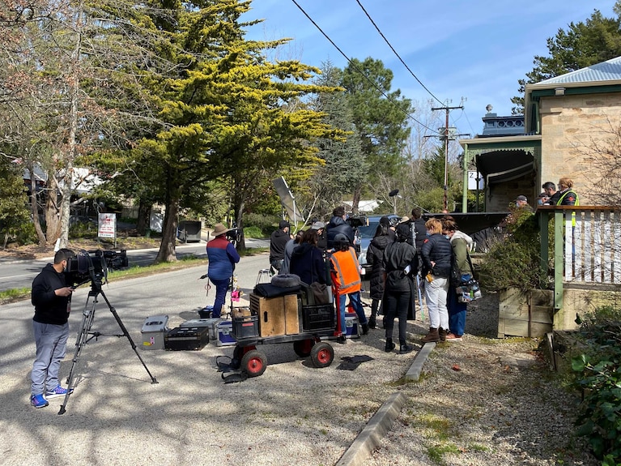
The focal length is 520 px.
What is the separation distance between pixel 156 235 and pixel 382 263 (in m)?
37.4

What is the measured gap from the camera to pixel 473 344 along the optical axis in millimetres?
7547

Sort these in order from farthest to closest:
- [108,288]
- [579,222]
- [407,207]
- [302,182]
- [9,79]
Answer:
[407,207] > [302,182] > [108,288] > [9,79] > [579,222]

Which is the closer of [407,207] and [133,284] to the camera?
[133,284]

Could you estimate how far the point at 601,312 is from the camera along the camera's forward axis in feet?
18.2

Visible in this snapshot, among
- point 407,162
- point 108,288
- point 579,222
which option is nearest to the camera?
point 579,222

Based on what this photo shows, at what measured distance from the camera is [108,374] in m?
6.48

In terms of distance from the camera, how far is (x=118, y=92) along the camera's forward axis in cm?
1616

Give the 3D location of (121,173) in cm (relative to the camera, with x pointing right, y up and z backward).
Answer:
(-791, 250, -2164)

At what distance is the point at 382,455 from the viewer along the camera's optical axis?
4.14 metres

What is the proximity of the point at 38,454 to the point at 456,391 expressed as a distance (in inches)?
157

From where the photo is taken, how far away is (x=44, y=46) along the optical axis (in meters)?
11.2

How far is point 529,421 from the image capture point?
4656mm

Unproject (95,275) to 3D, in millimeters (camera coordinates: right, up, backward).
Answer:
(-2344, -458, -5633)

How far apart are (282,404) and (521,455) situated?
230 cm

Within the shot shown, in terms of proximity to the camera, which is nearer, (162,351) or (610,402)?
(610,402)

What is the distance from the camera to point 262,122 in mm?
21018

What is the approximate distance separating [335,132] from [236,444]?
20947mm

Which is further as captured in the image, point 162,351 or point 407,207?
point 407,207

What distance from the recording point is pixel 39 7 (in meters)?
8.41

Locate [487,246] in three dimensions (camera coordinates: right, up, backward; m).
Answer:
(4.02, -0.31, -12.04)

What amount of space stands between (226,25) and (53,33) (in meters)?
9.88

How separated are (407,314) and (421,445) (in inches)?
126
